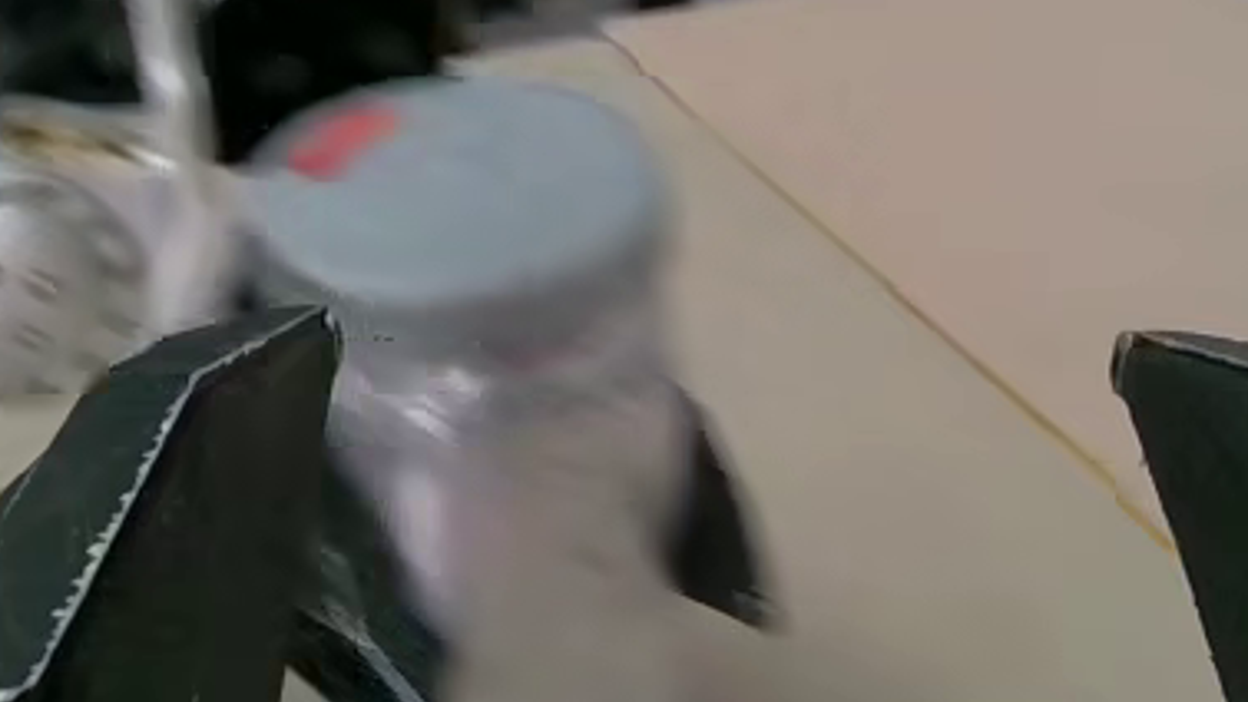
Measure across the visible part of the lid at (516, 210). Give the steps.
Actual size ≈ 4.9 cm
Endpoints: (249, 210), (667, 210)
Size in the image = 667 - 249 = 418 px
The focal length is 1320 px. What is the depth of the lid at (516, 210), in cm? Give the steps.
Distance = focal length × actual size / size in the image = 1320 × 4.9 / 418 = 15.5 cm
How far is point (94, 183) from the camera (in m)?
0.27
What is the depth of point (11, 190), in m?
0.27
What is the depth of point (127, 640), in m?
0.06
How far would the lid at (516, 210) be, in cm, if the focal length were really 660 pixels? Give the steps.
Distance = focal length × actual size / size in the image = 660 × 4.9 / 418 = 7.7 cm
